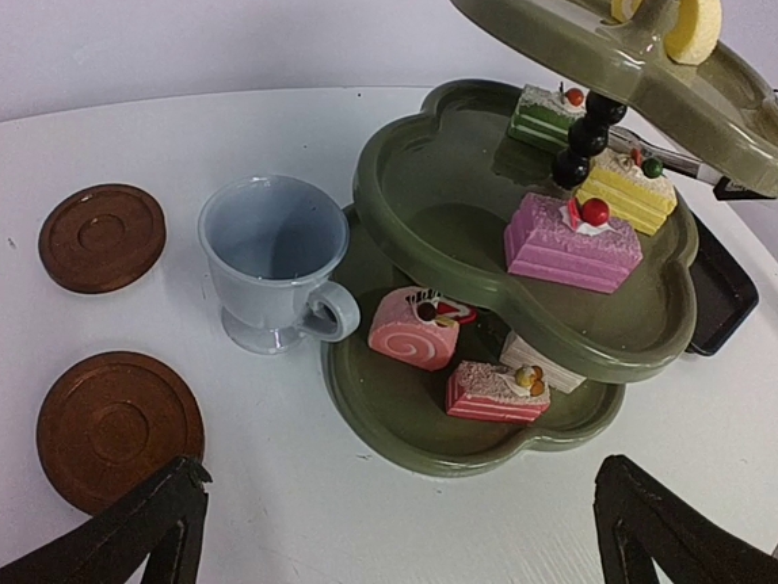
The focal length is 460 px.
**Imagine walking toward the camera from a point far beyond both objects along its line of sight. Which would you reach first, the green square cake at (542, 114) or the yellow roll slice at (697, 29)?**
the green square cake

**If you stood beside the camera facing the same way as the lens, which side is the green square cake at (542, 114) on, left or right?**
right

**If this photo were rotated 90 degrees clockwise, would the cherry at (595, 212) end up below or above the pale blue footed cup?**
below

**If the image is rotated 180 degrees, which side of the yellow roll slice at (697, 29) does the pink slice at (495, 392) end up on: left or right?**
right

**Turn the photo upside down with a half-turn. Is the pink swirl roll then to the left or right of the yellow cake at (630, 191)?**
right

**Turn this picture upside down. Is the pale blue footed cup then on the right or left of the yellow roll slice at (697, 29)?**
right

